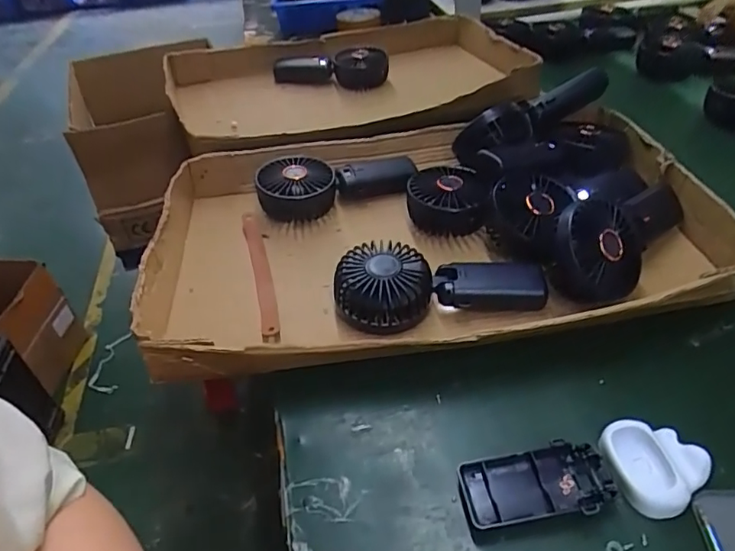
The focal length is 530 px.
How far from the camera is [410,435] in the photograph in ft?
1.28

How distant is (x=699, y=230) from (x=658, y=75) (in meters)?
0.44

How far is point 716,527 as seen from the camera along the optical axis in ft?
1.06

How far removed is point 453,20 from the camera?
3.025 feet

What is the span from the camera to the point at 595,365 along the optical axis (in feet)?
1.39

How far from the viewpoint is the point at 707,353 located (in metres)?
0.42

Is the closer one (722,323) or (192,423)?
(722,323)

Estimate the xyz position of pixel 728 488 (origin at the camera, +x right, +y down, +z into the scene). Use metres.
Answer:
(0.232, 0.137, 0.342)

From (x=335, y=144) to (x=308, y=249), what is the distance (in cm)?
15.8

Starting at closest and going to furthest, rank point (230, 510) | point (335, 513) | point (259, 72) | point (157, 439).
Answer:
point (335, 513) → point (259, 72) → point (230, 510) → point (157, 439)

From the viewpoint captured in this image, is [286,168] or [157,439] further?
[157,439]

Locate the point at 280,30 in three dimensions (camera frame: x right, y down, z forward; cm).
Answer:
(-18.8, -53.3, 115.1)

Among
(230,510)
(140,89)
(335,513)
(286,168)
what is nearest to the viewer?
(335,513)

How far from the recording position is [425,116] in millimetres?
705

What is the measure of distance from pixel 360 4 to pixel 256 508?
1.07 meters

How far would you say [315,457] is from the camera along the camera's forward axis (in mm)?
383

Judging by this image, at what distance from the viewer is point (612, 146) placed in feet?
1.93

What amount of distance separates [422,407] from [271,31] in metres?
0.97

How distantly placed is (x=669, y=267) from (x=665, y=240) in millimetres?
45

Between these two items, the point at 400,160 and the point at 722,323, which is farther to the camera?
the point at 400,160

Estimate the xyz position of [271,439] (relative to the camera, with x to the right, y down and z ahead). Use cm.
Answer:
(-20.8, 35.6, 115.4)

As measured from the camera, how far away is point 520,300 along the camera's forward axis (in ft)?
1.50

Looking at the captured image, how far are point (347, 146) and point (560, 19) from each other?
585 millimetres
